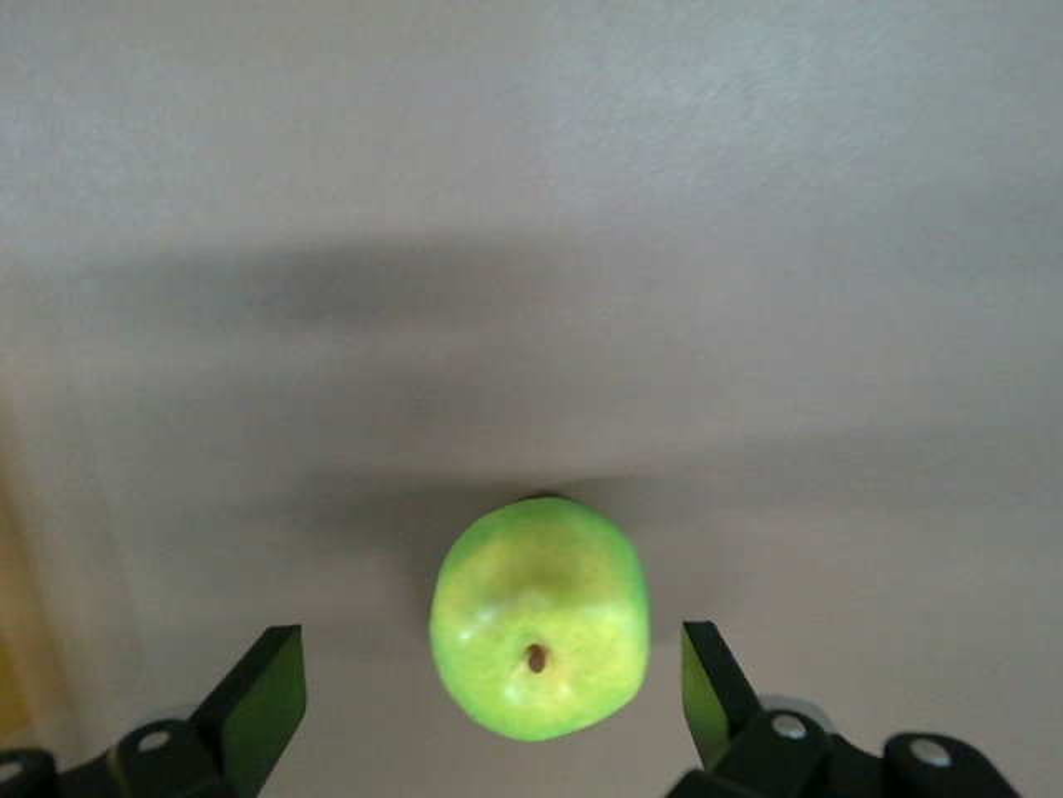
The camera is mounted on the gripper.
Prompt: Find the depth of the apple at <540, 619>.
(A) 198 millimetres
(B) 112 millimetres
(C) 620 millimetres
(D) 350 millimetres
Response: A

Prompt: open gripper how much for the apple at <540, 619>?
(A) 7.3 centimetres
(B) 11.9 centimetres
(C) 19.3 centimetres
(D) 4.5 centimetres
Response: A

